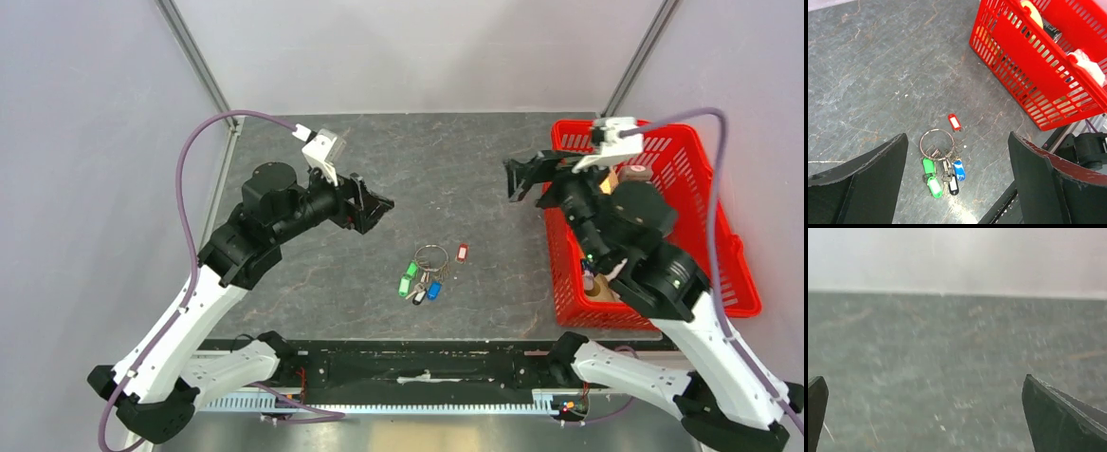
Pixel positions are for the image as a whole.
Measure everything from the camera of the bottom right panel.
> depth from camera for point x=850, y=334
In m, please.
Around 0.811 metres
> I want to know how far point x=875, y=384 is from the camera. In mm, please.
Around 704 millimetres
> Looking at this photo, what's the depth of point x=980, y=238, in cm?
Around 73.1 centimetres
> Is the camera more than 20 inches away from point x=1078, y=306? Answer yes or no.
Yes
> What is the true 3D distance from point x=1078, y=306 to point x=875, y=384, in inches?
Around 18.3 inches
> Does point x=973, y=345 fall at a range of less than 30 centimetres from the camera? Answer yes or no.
No
